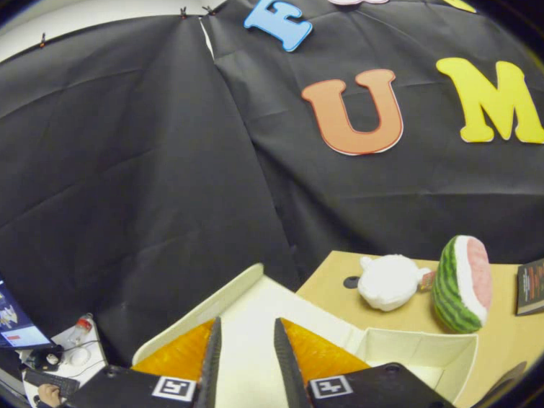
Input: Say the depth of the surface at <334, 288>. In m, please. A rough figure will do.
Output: About 0.63 m.
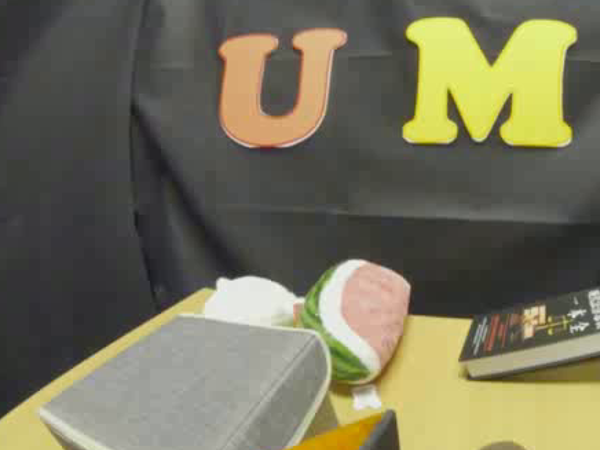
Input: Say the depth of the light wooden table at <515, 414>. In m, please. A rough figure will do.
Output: About 0.47 m.
